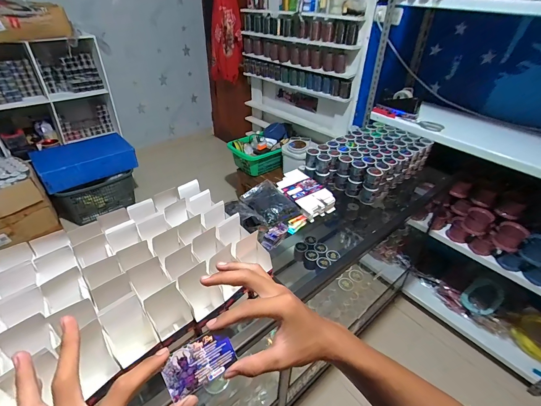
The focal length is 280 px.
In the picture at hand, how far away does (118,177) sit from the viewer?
7.150 feet

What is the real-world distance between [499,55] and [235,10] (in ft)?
6.574

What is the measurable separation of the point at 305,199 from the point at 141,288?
23.73 inches

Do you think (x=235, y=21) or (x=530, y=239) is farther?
(x=235, y=21)

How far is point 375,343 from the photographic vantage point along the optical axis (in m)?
1.685

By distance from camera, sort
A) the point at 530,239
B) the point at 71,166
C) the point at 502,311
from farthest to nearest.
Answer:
the point at 71,166 > the point at 502,311 > the point at 530,239

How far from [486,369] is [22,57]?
11.548 ft

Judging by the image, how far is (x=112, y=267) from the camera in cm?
62.9

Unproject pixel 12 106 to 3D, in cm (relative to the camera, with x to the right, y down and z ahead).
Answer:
(-183.8, -68.7, 201.6)

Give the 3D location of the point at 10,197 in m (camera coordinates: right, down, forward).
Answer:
(-1.574, -0.036, 1.714)

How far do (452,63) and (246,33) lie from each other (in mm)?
1601

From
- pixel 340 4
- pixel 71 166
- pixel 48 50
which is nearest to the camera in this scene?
pixel 340 4

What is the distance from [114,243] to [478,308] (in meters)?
1.795

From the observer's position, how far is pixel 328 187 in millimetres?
1198

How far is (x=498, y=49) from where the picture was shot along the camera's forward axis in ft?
4.102

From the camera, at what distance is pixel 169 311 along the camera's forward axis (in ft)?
2.149

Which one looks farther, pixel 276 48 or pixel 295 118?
pixel 295 118

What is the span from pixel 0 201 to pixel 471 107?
8.971 feet

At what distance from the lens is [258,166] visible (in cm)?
211.8

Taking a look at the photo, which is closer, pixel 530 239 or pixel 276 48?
pixel 530 239

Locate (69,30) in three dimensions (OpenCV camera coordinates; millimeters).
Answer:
(-1373, -1177, 1936)

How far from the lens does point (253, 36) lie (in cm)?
228.9

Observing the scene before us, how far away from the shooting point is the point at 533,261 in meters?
1.196
